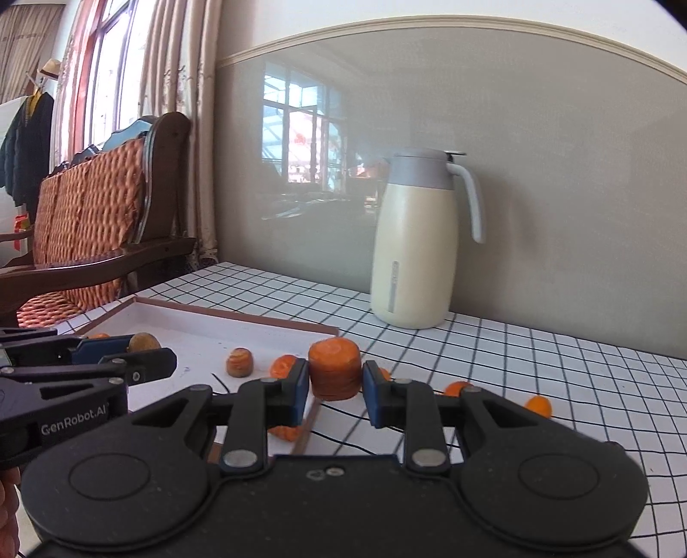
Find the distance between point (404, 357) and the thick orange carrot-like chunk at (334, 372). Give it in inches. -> 11.9 in
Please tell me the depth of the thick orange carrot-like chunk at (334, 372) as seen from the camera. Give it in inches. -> 5.2 in
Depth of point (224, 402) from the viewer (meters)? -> 0.085 m
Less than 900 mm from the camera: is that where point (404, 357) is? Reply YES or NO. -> YES
